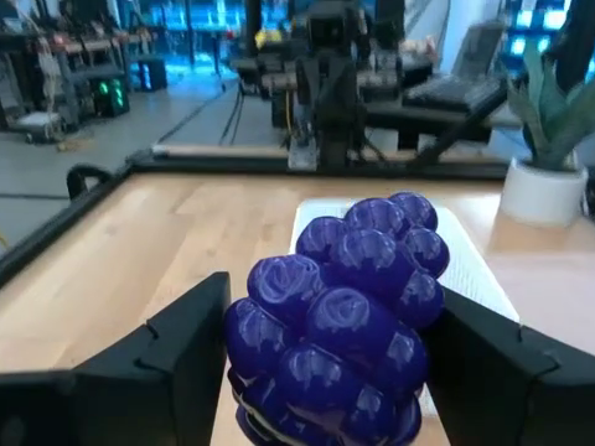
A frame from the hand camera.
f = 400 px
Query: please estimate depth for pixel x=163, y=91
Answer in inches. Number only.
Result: 194.5
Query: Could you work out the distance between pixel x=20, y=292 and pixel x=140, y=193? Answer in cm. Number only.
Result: 25.4
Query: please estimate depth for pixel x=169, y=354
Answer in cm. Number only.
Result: 6.4
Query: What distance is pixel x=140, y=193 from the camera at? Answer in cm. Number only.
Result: 61.5
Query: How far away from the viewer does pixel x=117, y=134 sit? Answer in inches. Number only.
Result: 139.1
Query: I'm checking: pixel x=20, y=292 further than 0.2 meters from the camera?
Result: yes
